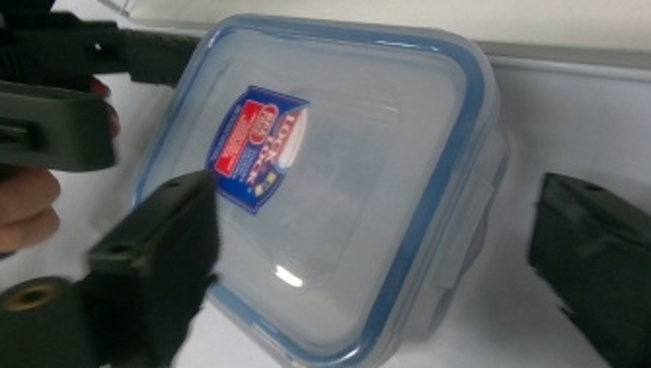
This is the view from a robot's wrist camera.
closest to lens, point <36, 47> or point <264, 228>	point <264, 228>
camera depth of point <55, 125>	119 mm
estimated depth of point <589, 39>	120 mm
depth at point <342, 201>	109 mm
point <451, 43> depth value	104 mm
distance camera to point <420, 110>	104 mm
